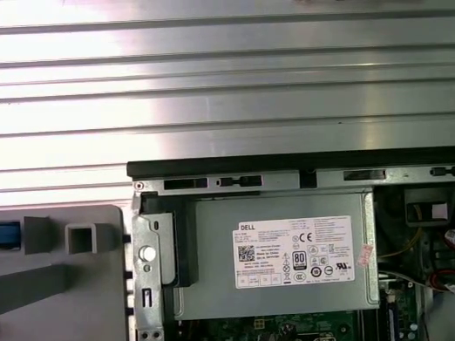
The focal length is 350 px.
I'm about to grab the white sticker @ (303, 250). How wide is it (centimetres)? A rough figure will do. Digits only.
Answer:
4
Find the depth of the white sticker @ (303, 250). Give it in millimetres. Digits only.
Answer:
223
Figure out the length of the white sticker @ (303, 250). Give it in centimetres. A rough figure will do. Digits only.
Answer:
8
